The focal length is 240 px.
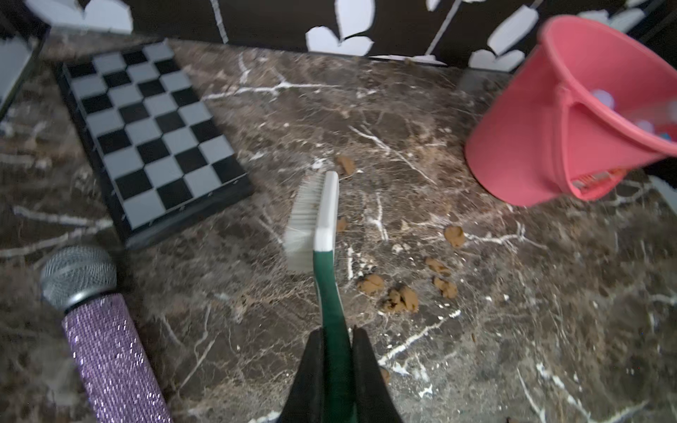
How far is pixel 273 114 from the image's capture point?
14.98 inches

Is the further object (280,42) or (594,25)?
(280,42)

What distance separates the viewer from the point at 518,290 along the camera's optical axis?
1.086 ft

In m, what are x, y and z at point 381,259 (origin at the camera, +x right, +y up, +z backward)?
(0.064, -0.067, -0.312)

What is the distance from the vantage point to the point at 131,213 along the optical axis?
25.1cm

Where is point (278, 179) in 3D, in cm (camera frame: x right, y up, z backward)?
(-7.6, 3.3, -33.3)

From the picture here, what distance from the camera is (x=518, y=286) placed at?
0.334 meters

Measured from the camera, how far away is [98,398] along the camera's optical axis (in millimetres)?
182

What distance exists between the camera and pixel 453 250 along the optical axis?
338mm

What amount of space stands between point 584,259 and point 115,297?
0.620m

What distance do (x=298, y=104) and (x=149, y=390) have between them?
0.375 meters

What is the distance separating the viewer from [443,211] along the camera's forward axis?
363mm

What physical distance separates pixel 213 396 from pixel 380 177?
31.4cm

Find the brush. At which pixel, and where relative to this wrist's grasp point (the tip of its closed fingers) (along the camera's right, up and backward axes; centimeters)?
(325, 219), offset (-0.4, 4.3, -3.5)

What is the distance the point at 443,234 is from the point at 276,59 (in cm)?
40.3

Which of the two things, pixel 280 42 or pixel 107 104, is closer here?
pixel 107 104

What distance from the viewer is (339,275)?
0.962ft

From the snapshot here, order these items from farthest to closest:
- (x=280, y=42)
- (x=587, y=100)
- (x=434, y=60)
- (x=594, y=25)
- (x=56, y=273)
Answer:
(x=434, y=60), (x=280, y=42), (x=594, y=25), (x=587, y=100), (x=56, y=273)
